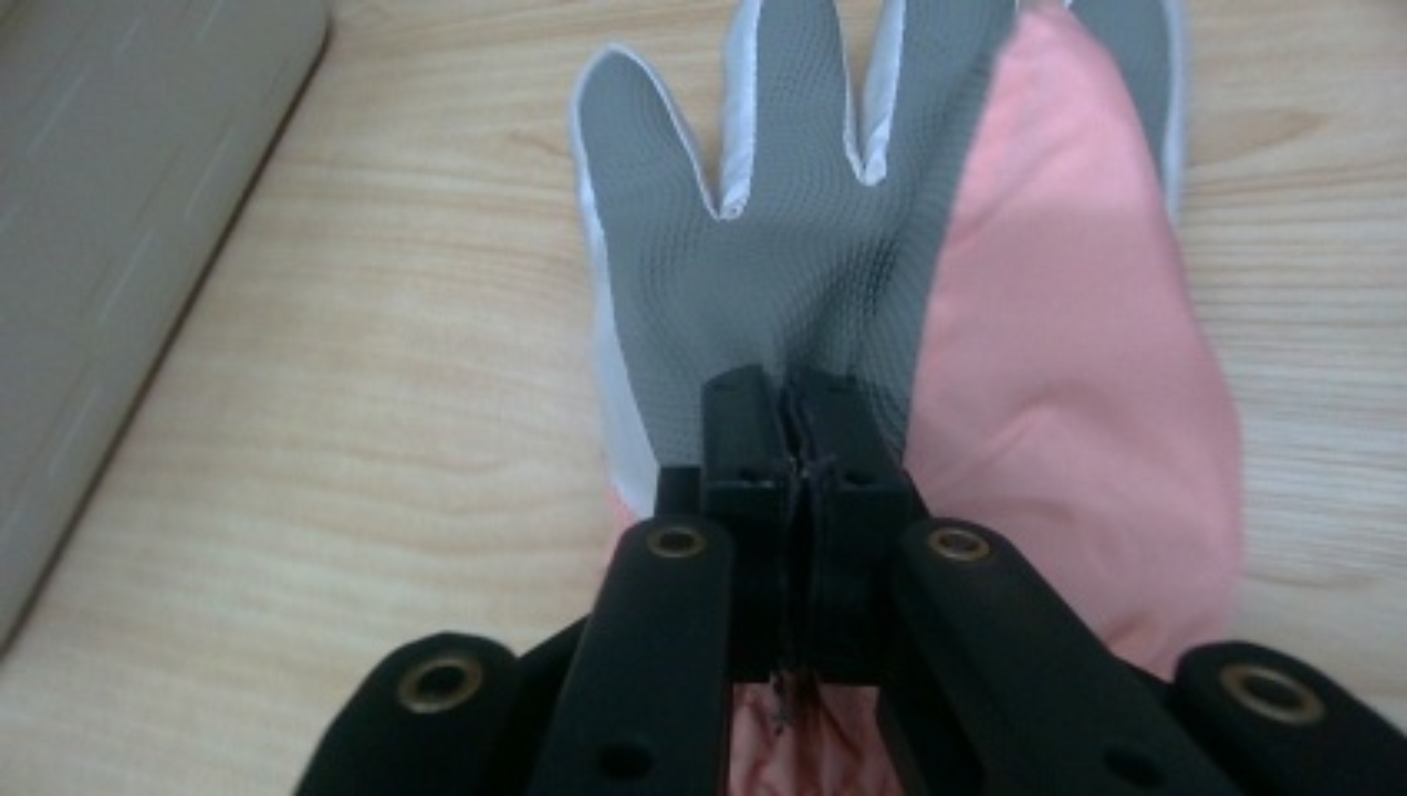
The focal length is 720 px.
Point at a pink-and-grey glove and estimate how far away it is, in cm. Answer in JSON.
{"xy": [924, 247], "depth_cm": 14.5}
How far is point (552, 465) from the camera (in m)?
0.159
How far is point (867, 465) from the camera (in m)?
0.082
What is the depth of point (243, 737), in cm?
15.1
